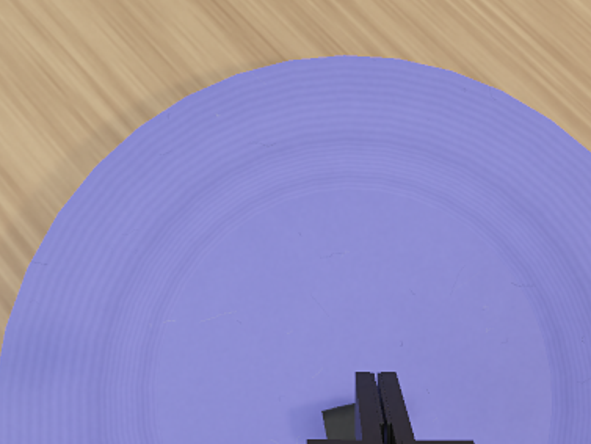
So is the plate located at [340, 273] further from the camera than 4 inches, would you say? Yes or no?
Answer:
Yes.
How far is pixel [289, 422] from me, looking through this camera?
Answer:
It's roughly 8.8 inches from the lens.
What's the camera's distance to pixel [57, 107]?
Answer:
Roughly 10.1 inches from the viewpoint.
